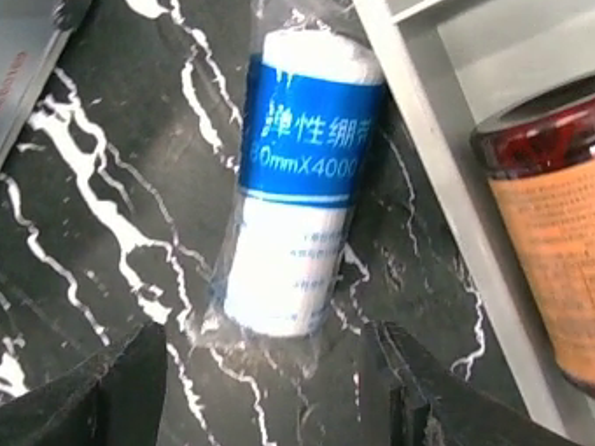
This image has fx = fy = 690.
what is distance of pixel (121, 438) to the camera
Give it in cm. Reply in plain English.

In this image, the depth of pixel (121, 438) is roughly 10.4 cm.

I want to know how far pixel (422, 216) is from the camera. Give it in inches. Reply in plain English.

From the lens, pixel (422, 216) is about 7.7 in away.

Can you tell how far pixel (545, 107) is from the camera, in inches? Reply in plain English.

The distance from the camera to pixel (545, 107) is 5.6 in.

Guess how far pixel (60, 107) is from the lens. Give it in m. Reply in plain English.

Pixel (60, 107) has a depth from the camera of 0.231 m.

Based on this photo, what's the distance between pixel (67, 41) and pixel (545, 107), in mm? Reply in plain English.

The estimated distance from pixel (545, 107) to pixel (67, 41) is 151 mm.

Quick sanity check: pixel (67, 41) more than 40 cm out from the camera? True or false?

False.

